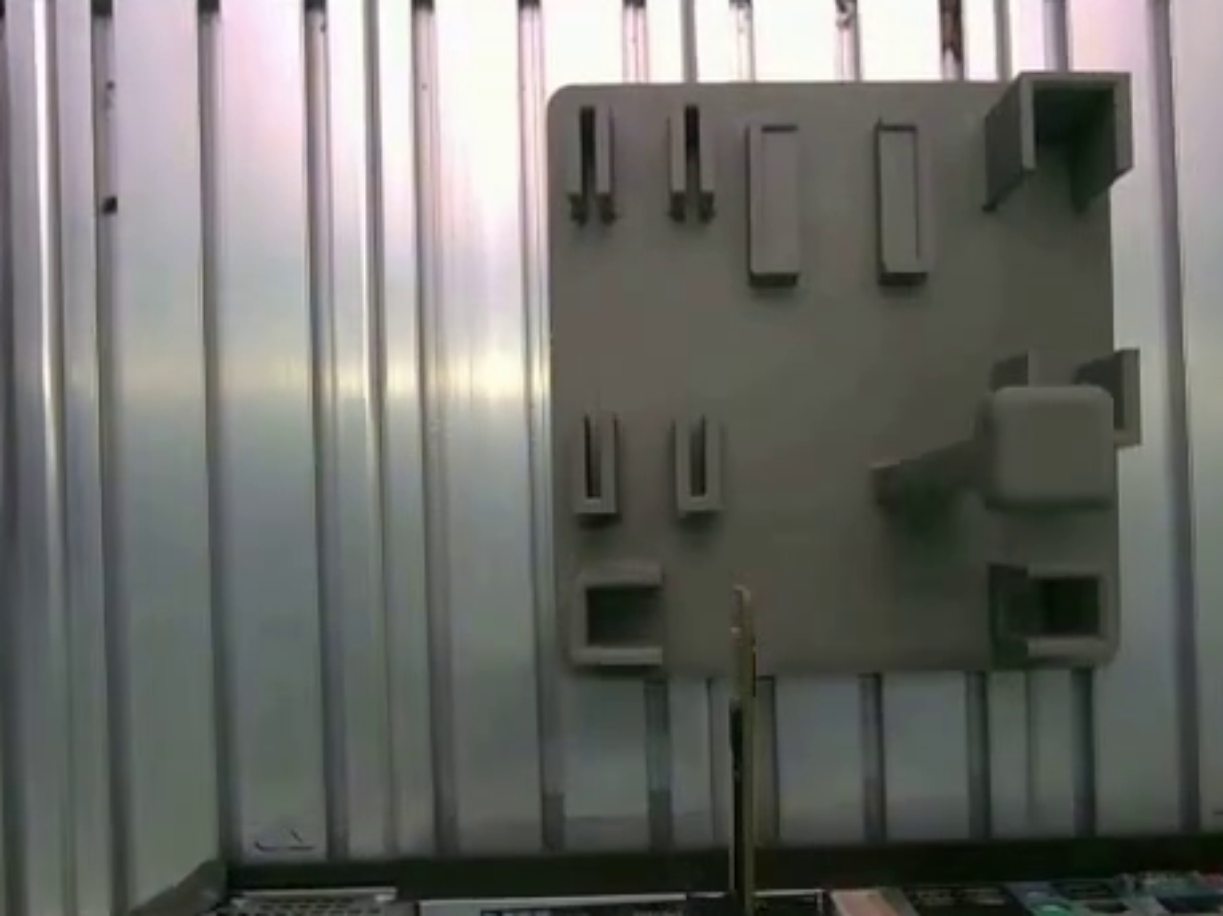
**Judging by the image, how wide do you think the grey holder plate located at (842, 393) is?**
20.2 centimetres

